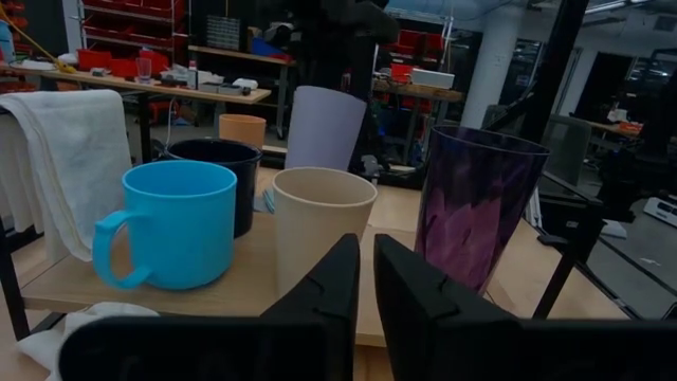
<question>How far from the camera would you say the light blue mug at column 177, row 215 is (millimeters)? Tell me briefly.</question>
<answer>The depth of the light blue mug at column 177, row 215 is 253mm.</answer>
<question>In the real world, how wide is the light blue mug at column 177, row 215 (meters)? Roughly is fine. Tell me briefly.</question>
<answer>To grasp the light blue mug at column 177, row 215, the gripper must open about 0.10m.</answer>
